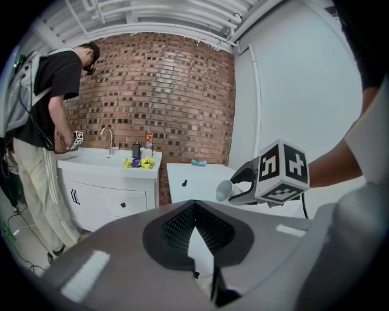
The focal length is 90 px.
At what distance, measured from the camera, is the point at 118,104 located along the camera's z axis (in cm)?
70.3

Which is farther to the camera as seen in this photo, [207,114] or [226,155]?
[226,155]

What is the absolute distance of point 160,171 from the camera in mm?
940

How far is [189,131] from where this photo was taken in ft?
3.167

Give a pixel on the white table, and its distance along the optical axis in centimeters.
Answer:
[195, 179], 52.4 centimeters

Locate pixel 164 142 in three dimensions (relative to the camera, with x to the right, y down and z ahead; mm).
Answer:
(-300, -124, 910)

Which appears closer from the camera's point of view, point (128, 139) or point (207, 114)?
point (128, 139)

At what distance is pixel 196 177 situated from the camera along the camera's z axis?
55.5 centimetres

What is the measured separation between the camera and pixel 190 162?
1024 mm

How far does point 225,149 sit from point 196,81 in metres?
0.894

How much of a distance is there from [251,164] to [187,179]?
1.226 feet

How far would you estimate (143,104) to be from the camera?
0.785 meters

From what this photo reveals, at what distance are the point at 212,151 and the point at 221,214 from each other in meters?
1.034

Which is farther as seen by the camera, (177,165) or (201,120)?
(201,120)

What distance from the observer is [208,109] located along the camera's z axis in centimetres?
98.2

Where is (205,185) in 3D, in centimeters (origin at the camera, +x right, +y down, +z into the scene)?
(5.7, 16.0, 46.3)

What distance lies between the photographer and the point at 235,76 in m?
1.010

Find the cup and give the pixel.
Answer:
(230, 189)

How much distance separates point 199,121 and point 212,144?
31.6 centimetres
